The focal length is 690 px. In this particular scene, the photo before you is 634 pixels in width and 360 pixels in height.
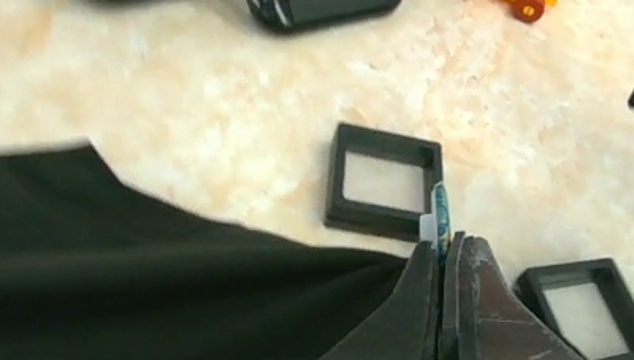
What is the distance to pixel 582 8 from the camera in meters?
0.63

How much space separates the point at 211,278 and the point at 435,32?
0.31 metres

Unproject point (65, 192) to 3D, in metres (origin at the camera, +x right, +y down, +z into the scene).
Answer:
(-0.121, 0.006, 0.368)

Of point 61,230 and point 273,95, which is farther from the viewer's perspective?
point 273,95

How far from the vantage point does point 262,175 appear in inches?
16.71

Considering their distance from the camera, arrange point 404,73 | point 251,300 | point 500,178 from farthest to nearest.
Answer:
point 404,73
point 500,178
point 251,300

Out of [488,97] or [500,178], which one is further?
[488,97]

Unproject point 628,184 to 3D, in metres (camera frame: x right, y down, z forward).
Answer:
(0.234, 0.004, 0.485)

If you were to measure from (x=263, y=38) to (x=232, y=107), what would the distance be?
0.239ft

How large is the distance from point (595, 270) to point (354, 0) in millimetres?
267

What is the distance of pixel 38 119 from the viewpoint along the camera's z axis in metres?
0.42

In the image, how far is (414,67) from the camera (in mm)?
519

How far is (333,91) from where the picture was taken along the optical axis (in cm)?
48.3

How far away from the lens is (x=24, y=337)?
12.60 inches

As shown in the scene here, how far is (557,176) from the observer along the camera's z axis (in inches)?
18.68

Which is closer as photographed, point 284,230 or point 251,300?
point 251,300

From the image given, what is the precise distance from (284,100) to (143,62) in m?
0.09

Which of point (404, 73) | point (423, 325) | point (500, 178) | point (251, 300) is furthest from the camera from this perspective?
point (404, 73)

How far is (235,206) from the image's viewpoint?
1.332 ft

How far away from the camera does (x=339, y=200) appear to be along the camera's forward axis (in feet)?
1.31

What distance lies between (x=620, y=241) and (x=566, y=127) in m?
0.11

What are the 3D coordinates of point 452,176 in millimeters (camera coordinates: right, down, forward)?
(91, -2, 454)

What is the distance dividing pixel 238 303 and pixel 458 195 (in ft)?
0.56
